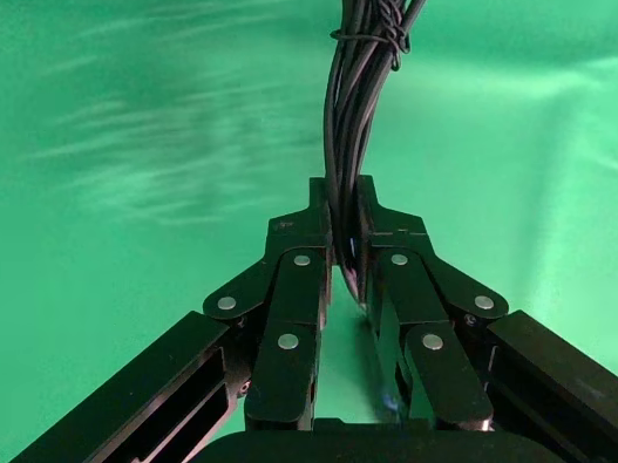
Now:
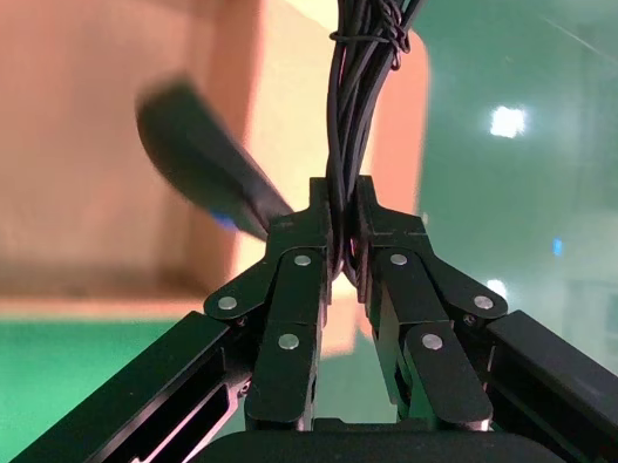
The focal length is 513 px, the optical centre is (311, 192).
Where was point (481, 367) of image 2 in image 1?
on the gripper
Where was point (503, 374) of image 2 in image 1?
on the gripper
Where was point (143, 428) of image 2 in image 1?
on the gripper
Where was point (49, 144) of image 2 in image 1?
out of view
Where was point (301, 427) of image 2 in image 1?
on the gripper
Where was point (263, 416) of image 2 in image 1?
on the gripper
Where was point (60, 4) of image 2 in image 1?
out of view
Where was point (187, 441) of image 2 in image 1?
on the gripper
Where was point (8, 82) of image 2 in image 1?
out of view
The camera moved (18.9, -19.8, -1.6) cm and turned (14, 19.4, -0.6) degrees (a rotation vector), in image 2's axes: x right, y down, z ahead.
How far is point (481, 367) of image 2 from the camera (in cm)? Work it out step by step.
In image 1: it moves with the camera, so can't triangulate
Depth ~ 9.8 cm
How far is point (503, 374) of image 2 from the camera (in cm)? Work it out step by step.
In image 1: it moves with the camera, so can't triangulate
Depth ~ 9.3 cm
